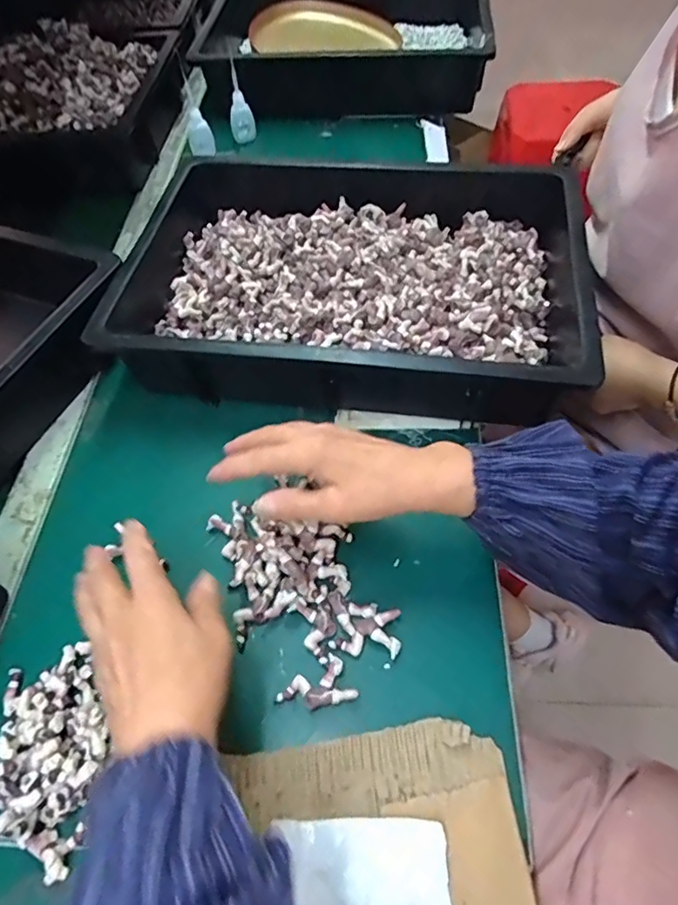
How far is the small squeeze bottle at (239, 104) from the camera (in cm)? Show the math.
Endpoints: (231, 56), (245, 145)
Physical span ≈ 13.3 cm
Apparent span = sqrt((245 - 231)^2 + (145 - 56)^2) = 90 px
Focal length ≈ 540 px
Distance = focal length * physical span / apparent span = 540 * 13.3 / 90 = 79.8 cm
